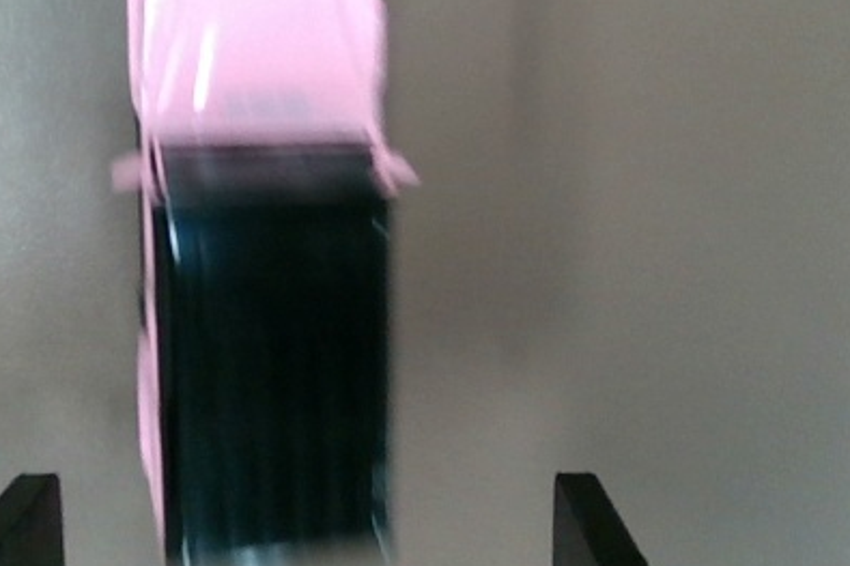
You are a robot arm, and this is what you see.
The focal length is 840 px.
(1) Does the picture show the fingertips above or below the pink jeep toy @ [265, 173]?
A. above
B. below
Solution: B.
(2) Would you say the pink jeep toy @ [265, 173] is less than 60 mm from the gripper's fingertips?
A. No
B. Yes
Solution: A.
